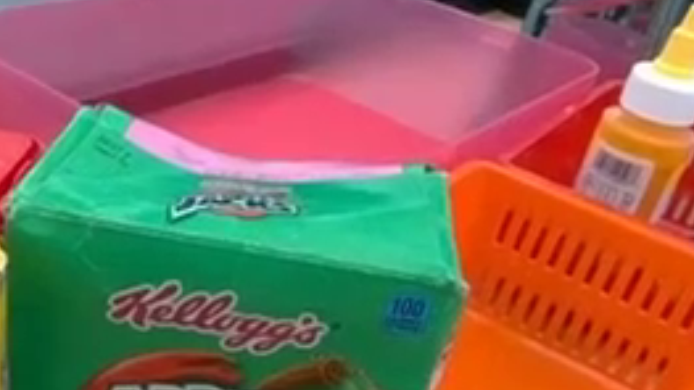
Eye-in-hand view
From the lens, the surface at column 507, row 272 is about 0.332m away.
The surface at column 252, row 19 has a depth from the camera of 0.491m.
The camera is separated from the surface at column 658, row 1 by 0.450m.
The real-world distance between the surface at column 492, row 196 and the surface at column 507, row 272 is approximately 0.030m.
The nearer to the camera, of the surface at column 616, row 122 and the surface at column 109, row 46, is the surface at column 616, row 122.
